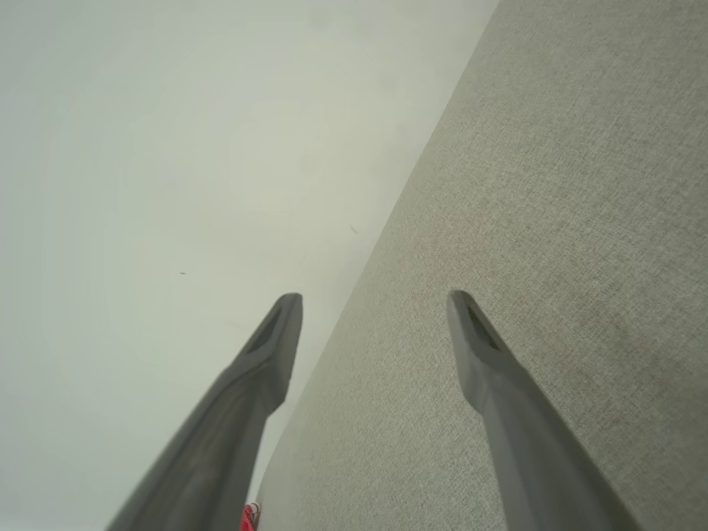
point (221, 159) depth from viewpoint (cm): 59.8
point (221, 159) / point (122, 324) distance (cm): 39.2
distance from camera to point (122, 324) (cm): 72.7
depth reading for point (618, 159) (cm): 16.1
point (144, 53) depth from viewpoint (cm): 52.8
